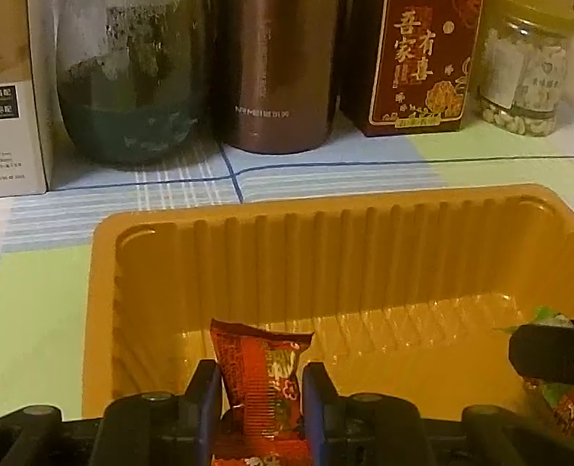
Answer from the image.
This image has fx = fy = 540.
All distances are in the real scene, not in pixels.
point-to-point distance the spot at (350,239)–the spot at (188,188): 164 millimeters
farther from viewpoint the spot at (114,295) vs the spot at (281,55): the spot at (281,55)
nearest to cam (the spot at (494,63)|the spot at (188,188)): the spot at (188,188)
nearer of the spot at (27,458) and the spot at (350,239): the spot at (27,458)
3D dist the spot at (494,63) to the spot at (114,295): 459 millimeters
